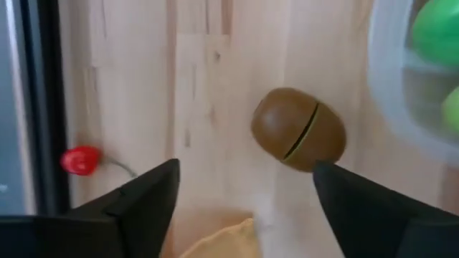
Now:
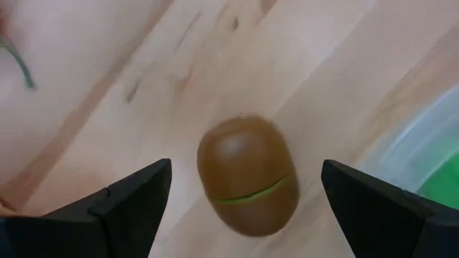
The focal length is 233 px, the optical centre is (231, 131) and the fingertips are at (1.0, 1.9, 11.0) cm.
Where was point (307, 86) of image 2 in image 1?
[290, 53]
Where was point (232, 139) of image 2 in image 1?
[266, 114]
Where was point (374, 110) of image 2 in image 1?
[351, 31]
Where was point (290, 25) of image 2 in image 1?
[250, 29]
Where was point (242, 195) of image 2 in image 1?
[295, 141]
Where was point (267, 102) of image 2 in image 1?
[272, 79]
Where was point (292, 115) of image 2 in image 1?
[295, 75]
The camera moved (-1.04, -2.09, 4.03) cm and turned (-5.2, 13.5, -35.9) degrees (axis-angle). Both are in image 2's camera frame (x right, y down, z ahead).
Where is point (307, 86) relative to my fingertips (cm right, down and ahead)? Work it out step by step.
In image 1: (290, 53)
Lens distortion: small
Without the rotation = (290, 53) rotated by (5.2, -13.5, 35.9) degrees = (278, 67)
Shift in x = 278 - 307 = -29 px
Pixels from centre = 278 - 231 = 47 px
Depth = (focal length * move right - pixels from centre * move ahead) / shift = (233 * (-1.04) - 47 * 4.03) / (-29) = (-242.32 - 189.41) / (-29) = -431.73 / (-29) = 14.9 cm
Right of the camera = (x - centre x) * depth / focal length = (307 - 231) * 14.9 / 233 = 4.9 cm
Down from the camera = (y - centre y) * depth / focal length = (86 - 131) * 14.9 / 233 = -2.9 cm
Offset = (right, down, depth) - fingertips = (4.9, -2.9, 14.9) - (1.0, 1.9, 11.0) = (3.9, -4.8, 3.9) cm
Is that point where the fingertips would close? no
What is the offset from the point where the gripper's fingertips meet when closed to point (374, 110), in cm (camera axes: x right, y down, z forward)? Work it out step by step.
In image 1: (351, 31)
Lens distortion: small
Without the rotation = (351, 31) rotated by (5.2, -13.5, 35.9) degrees = (331, 87)
Shift in x = 331 - 374 = -43 px
Pixels from centre = 331 - 231 = 100 px
Depth = (focal length * move right - pixels from centre * move ahead) / shift = (233 * (-1.04) - 100 * 4.03) / (-43) = (-242.32 - 403) / (-43) = -645.32 / (-43) = 15.0 cm
Right of the camera = (x - centre x) * depth / focal length = (374 - 231) * 15.0 / 233 = 9.2 cm
Down from the camera = (y - centre y) * depth / focal length = (110 - 131) * 15.0 / 233 = -1.4 cm
Offset = (right, down, depth) - fingertips = (9.2, -1.4, 15.0) - (1.0, 1.9, 11.0) = (8.2, -3.3, 4.0) cm
Is that point where the fingertips would close? no
